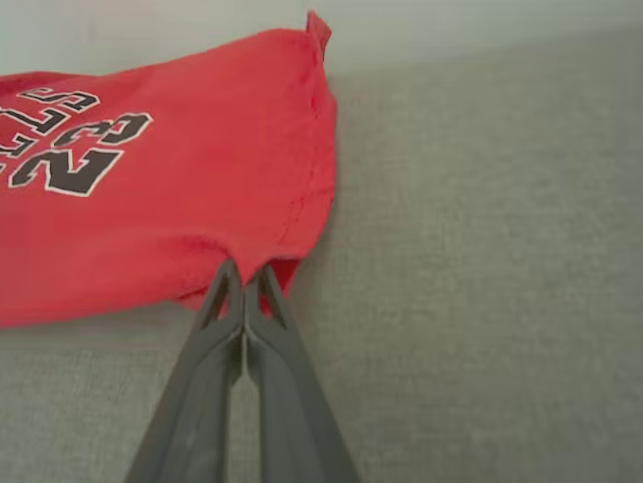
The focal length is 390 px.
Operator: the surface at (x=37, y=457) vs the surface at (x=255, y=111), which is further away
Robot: The surface at (x=255, y=111)
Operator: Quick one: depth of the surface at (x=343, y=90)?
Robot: 23.1 cm
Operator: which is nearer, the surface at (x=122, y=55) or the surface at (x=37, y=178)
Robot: The surface at (x=37, y=178)
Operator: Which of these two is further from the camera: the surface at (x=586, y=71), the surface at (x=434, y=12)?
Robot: The surface at (x=434, y=12)
